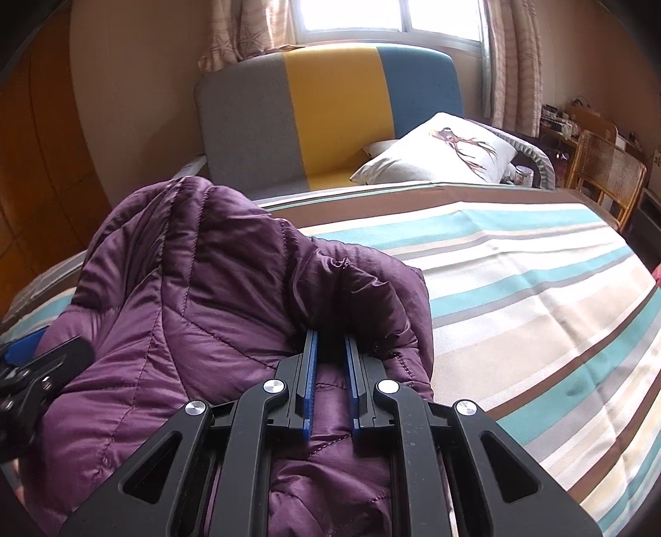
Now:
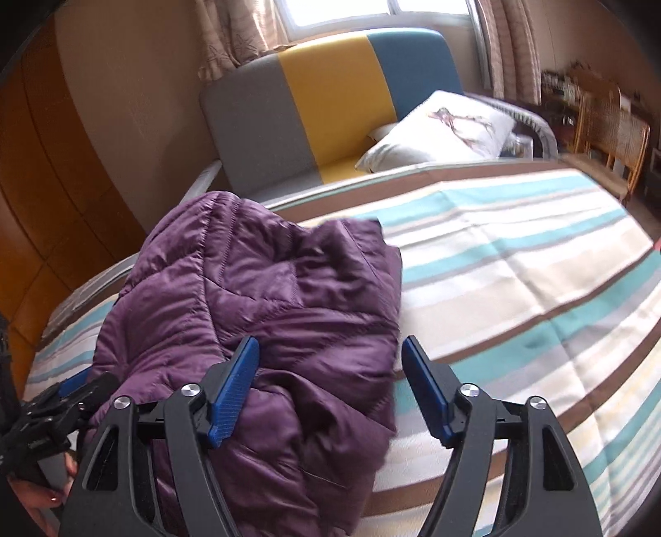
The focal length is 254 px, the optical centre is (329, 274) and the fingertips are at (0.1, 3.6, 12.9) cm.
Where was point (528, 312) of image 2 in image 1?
[567, 355]
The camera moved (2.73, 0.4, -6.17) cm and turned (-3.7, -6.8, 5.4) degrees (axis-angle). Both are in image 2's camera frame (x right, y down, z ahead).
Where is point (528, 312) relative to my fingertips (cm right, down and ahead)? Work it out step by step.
In image 1: (567, 355)
Lens distortion: too large to triangulate
Depth by eye ≈ 16.0 cm
Right of the camera ≈ 16.4 cm
Down from the camera ≈ 3.1 cm
From the fingertips = (right, down, depth) - fingertips = (16.4, 3.1, 16.0) - (0.1, 3.6, 12.9) = (16.3, -0.5, 3.1) cm
Is that point where the fingertips would close? no
